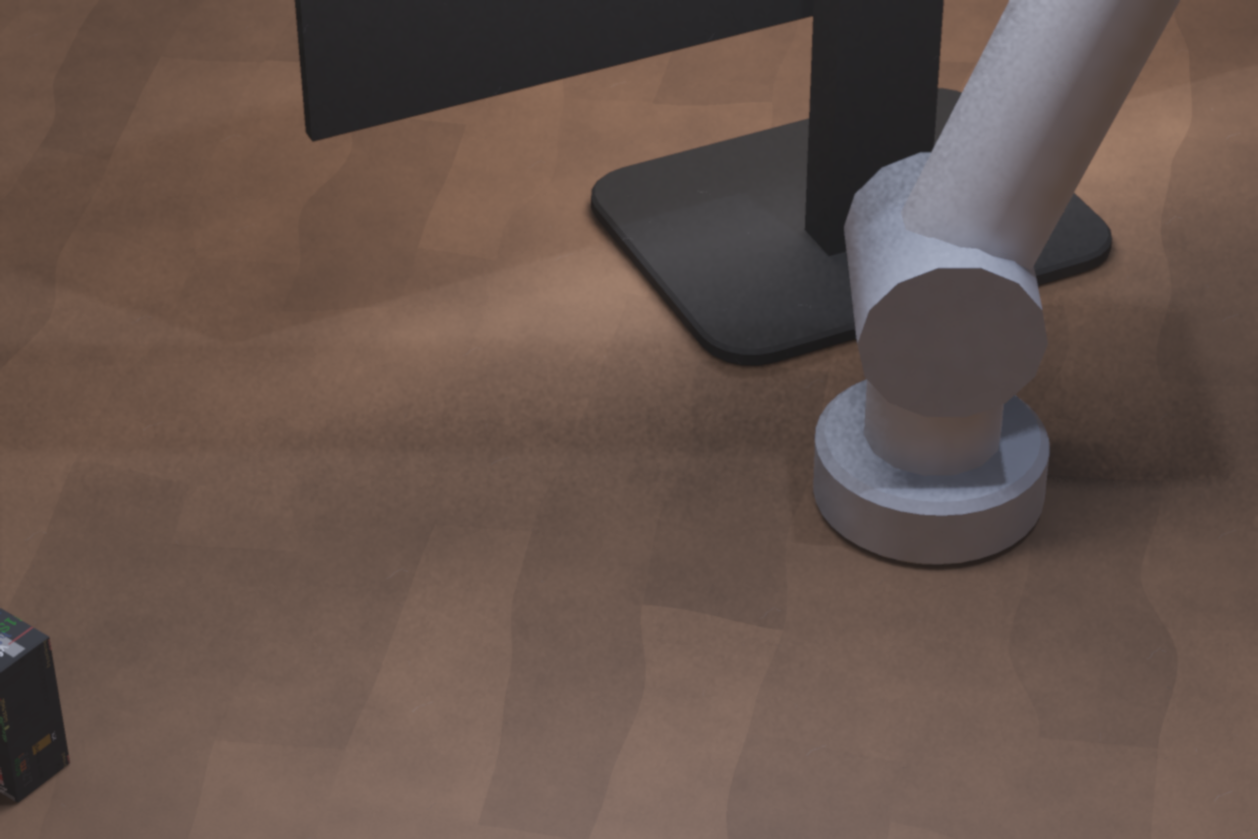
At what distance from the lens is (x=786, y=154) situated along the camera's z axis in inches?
60.30

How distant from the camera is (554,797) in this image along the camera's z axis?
119.0 cm

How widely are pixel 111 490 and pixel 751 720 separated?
0.314 m

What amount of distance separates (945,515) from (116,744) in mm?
355

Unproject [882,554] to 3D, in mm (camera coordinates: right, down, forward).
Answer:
(108, 58, 1297)

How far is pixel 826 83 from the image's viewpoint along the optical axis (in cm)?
141.2

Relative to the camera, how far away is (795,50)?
1630 millimetres

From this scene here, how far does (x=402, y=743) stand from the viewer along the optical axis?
1.214m

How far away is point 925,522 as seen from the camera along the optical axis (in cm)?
127.9

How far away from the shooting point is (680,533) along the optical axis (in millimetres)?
1315

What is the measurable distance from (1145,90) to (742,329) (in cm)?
31.3

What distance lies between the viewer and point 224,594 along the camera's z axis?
1.285 meters

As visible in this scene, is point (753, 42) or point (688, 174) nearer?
point (688, 174)

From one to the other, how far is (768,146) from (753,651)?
1.205 ft

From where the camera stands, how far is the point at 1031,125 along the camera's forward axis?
3.882 ft

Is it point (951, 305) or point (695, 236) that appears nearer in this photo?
point (951, 305)

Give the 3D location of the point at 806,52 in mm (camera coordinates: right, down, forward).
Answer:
(95, -197, 1628)

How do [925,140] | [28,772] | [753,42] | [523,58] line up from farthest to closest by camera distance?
1. [753,42]
2. [925,140]
3. [523,58]
4. [28,772]

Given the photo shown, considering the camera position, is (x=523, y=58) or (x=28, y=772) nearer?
(x=28, y=772)

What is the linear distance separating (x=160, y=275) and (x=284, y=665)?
290 millimetres

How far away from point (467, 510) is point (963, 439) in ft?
0.720

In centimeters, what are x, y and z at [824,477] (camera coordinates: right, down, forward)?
(8.4, 2.5, 130.6)

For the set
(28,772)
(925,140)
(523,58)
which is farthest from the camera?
(925,140)
